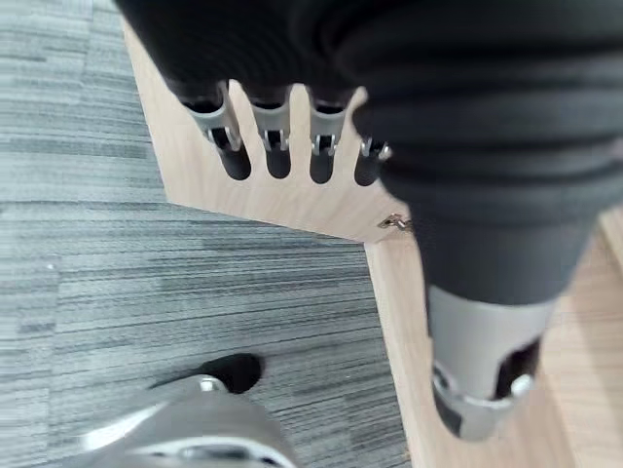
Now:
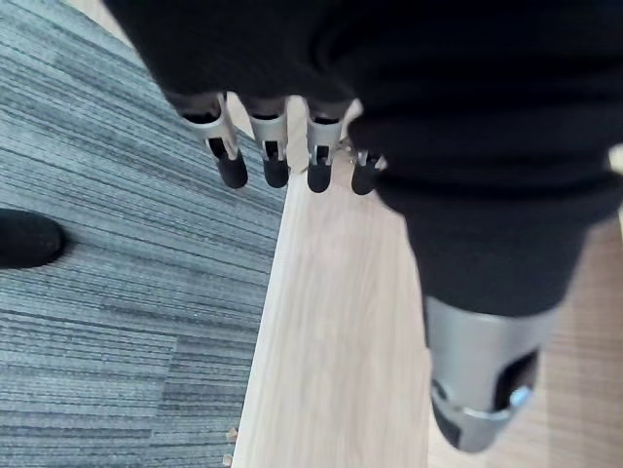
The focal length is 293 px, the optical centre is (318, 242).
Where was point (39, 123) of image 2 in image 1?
[213, 290]
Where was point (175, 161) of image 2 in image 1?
[291, 274]
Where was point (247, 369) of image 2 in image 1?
[396, 403]
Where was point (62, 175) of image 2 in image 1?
[239, 317]
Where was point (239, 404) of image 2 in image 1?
[401, 431]
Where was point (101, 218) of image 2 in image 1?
[270, 335]
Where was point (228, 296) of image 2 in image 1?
[361, 355]
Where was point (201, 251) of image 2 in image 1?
[331, 329]
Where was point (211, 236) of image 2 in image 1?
[333, 315]
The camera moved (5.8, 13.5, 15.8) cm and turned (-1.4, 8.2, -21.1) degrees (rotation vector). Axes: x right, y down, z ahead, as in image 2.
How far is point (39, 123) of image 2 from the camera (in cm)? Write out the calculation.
In image 1: (213, 290)
Lens distortion: small
Without the rotation = (213, 290) rotated by (1.4, -8.2, 21.1) degrees = (154, 234)
Parallax in x = 154 − 39 = 115 px
Pixels from centre = 154 − 318 = -164 px
Depth = (focal length × move right − pixels from centre × move ahead) / parallax = (293 × 5.8 − (-164) × 15.8) / 115 = (1699.4 − (-2591.2)) / 115 = 4290.6 / 115 = 37.3 cm
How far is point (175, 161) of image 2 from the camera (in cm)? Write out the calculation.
In image 1: (291, 274)
Lens distortion: small
Without the rotation = (291, 274) rotated by (1.4, -8.2, 21.1) degrees = (240, 248)
Parallax in y = 248 − 161 = 87 px
Pixels from centre = 248 − 242 = 6 px
Depth = (focal length × move down − pixels from centre × move ahead) / parallax = (293 × 13.5 − 6 × 15.8) / 87 = (3955.5 − 94.8) / 87 = 3860.7 / 87 = 44.4 cm
